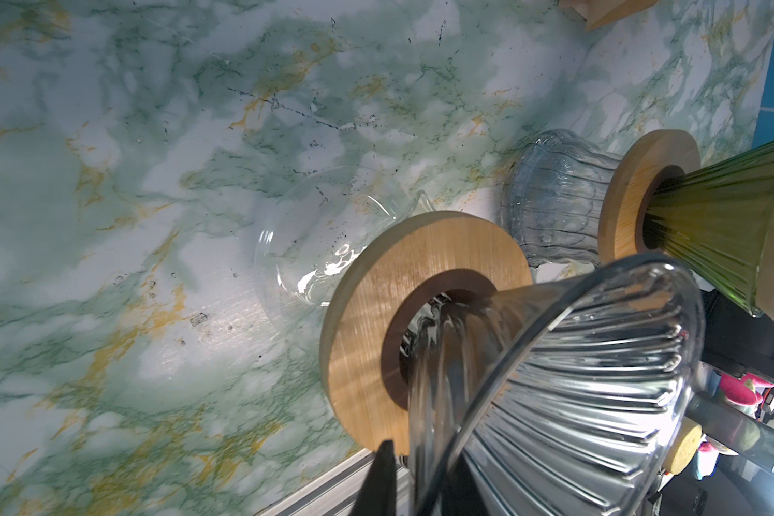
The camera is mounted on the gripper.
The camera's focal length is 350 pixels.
Question: how far do the fingers have to go forward to get to the green dripper @ 716,212
(in mm) Use a full sentence.
Answer: Along where the gripper points, the separation between its tips and the green dripper @ 716,212 is 113 millimeters.

Question: Should the TCP slide left or right to align with the green dripper @ 716,212? Use a full sentence.
Answer: To center on the green dripper @ 716,212, the arm must translate right.

Question: I want to point straight at the green dripper @ 716,212. In my camera view, up or down? Use a full sentence.
Answer: Aiming the end effector at the green dripper @ 716,212 requires, in the camera image, a move up.

